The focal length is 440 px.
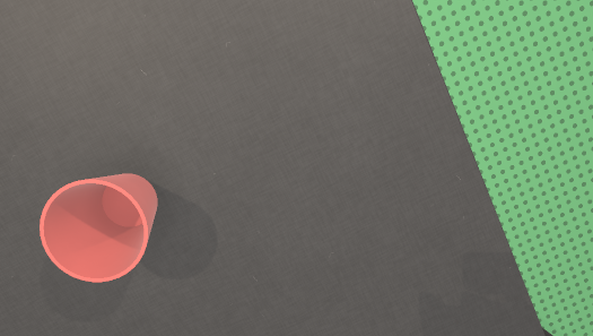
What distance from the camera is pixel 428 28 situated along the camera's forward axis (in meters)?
1.284

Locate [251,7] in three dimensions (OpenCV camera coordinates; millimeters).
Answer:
(-44, -149, 418)

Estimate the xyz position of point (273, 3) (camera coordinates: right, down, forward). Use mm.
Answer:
(-23, -152, 420)

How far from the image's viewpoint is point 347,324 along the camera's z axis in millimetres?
476

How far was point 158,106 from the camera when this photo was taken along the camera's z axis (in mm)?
418

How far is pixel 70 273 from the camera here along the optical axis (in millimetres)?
321

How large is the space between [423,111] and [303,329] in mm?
260

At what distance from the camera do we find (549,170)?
1392 mm

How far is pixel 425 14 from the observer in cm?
127.7

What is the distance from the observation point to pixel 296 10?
42.4 centimetres

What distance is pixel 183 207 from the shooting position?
434 millimetres

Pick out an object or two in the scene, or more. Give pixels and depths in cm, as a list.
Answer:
- cup [98, 225]: 39.8 cm
